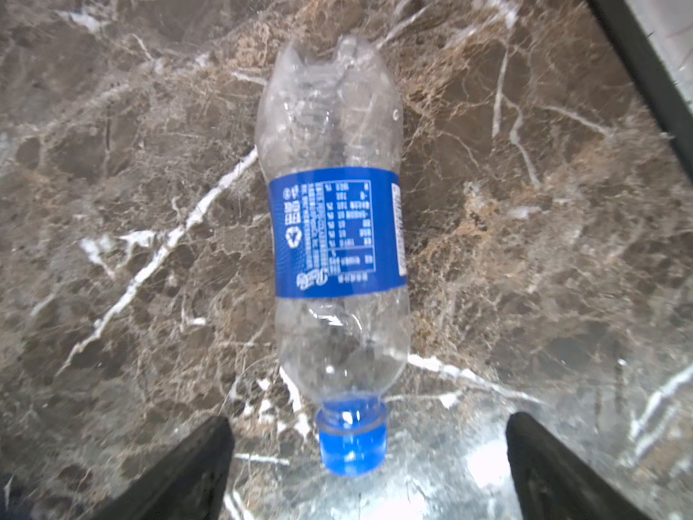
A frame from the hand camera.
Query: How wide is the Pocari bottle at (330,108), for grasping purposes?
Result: About 0.051 metres.
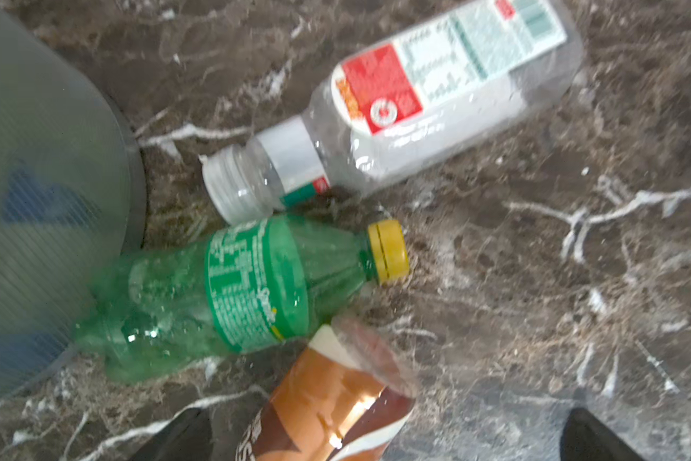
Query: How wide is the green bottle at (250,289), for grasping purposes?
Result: About 0.056 metres.
